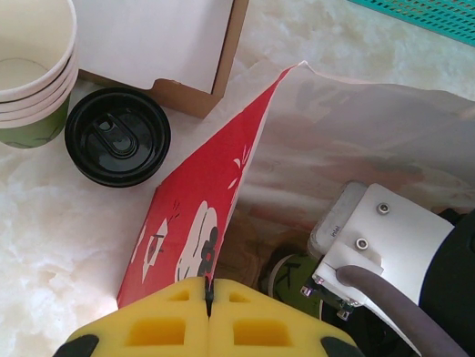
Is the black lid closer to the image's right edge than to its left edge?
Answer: no
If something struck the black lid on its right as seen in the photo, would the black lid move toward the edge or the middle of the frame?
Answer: the edge
